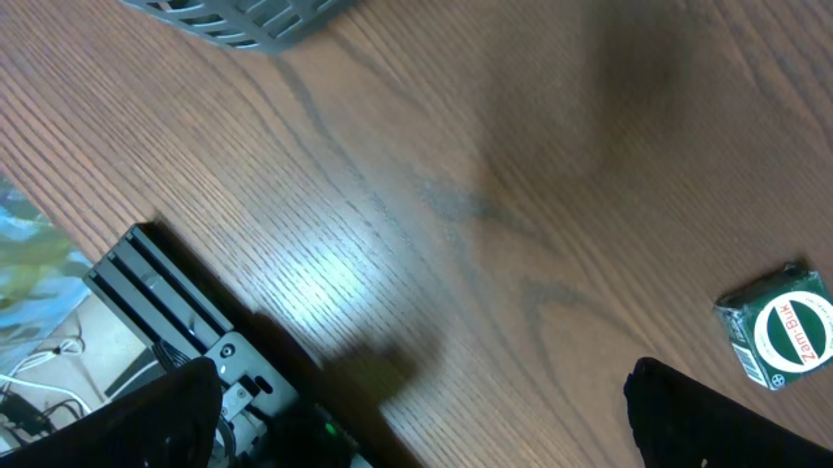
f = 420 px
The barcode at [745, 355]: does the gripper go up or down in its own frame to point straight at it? down
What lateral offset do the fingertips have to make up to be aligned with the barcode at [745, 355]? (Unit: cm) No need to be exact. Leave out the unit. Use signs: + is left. -23
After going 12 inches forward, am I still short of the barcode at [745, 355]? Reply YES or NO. NO
